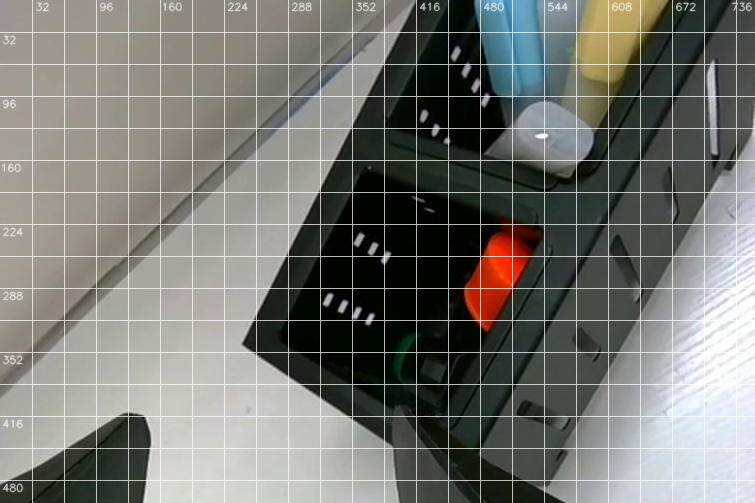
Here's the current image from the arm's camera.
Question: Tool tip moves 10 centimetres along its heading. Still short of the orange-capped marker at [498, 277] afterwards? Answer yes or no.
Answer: no

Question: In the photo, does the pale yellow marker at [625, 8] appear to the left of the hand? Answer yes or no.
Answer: no

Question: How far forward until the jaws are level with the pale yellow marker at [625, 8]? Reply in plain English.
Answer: 11.9 centimetres forward.

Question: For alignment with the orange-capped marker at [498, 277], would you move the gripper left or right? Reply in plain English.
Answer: Right, I think.

